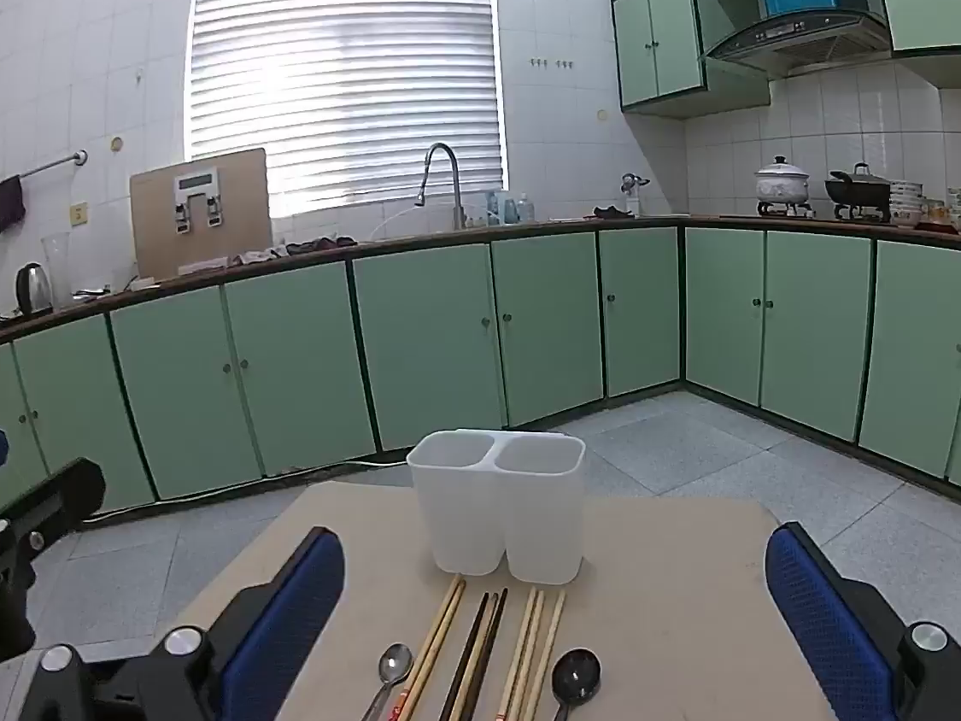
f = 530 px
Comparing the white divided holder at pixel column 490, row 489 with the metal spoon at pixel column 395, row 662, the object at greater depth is the white divided holder.
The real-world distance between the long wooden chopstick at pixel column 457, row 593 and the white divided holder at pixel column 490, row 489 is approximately 10.9 centimeters.
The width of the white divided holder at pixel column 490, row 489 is 14.3 centimeters.
